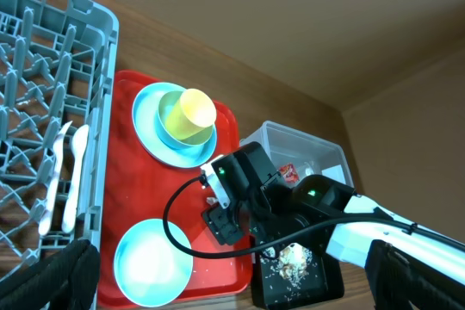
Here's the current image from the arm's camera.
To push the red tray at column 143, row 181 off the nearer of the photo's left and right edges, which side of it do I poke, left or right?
right

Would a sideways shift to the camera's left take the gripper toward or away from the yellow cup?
toward

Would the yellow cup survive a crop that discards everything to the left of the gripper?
no

